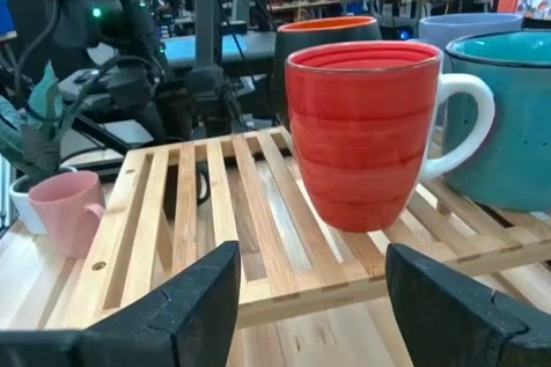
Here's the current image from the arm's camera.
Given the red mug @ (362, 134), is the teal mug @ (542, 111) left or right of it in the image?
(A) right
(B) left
(A) right
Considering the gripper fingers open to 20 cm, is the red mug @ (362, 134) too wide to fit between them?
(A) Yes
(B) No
(B) No
